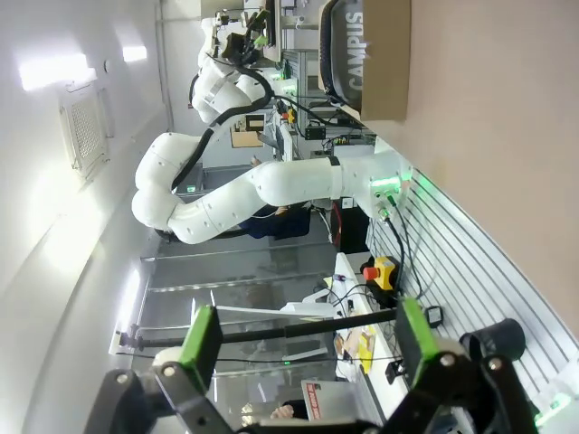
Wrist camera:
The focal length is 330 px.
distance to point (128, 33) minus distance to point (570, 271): 114 inches
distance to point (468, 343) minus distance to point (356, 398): -20 inches
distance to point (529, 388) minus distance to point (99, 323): -81 inches
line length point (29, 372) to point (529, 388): 91 inches
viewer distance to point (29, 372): 54 inches
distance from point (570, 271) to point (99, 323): 121 inches
